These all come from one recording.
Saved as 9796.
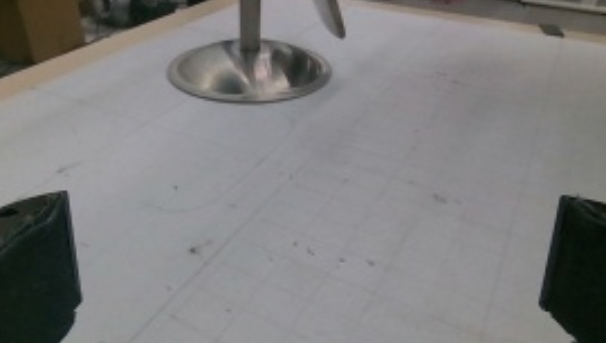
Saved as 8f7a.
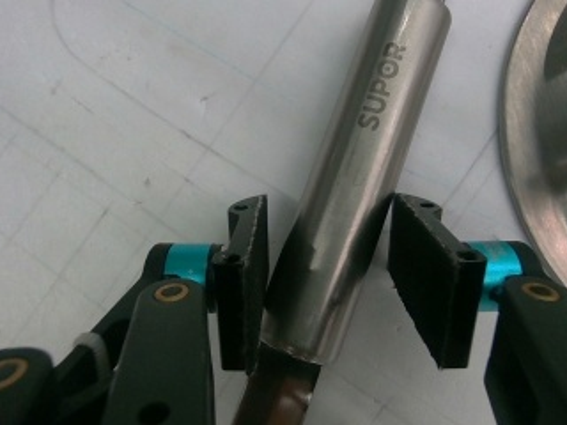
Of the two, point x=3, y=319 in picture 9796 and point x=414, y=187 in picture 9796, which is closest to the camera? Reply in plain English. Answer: Should be point x=3, y=319 in picture 9796.
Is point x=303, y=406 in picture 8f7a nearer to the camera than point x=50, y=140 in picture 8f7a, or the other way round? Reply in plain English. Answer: Point x=303, y=406 in picture 8f7a, it seems.
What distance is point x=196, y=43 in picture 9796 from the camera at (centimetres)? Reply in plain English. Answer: About 54.3 centimetres.
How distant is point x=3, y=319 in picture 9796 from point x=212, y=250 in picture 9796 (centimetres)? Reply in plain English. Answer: Roughly 18.6 centimetres in a straight line.
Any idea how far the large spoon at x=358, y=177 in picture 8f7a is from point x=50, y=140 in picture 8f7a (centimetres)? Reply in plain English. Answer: Best guess: 9.5 centimetres.
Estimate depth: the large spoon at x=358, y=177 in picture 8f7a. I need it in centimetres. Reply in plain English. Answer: About 9.6 centimetres.
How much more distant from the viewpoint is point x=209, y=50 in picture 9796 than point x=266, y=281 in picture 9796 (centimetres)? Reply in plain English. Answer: Close to 25.0 centimetres.
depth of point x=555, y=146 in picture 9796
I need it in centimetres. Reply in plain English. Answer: Maybe 37.8 centimetres.
